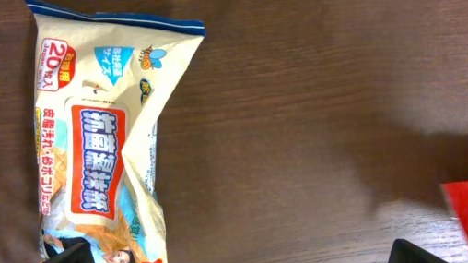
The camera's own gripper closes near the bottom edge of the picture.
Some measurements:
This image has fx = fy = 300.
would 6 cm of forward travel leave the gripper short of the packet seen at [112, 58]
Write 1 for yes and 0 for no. 1
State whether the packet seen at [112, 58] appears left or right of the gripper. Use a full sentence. The packet seen at [112, 58] lies to the gripper's left.
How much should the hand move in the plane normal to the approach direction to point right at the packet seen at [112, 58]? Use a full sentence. The in-plane displacement from the gripper axis to the packet seen at [112, 58] amounts to 9.0 cm left and 4.0 cm up.
